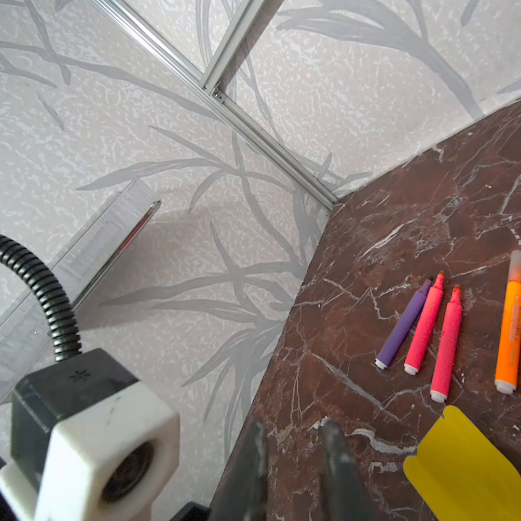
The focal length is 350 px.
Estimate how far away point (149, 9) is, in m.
0.715
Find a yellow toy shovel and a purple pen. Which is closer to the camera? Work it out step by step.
Yellow toy shovel: at (469, 485), depth: about 27.0 cm
Purple pen: at (414, 308), depth: about 42.6 cm
Comparison: 27.0 < 42.6
Closer: yellow toy shovel
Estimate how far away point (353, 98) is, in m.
0.678
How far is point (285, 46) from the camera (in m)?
0.655
